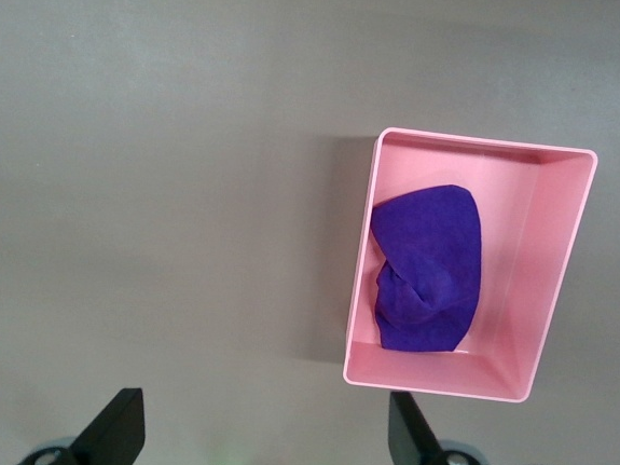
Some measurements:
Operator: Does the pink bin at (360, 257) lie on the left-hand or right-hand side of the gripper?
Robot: right
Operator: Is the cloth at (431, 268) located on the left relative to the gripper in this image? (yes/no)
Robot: No
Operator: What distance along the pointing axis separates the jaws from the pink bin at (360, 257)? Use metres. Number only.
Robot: 0.358
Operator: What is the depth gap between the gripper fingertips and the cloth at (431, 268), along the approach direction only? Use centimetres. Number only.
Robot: 39.0
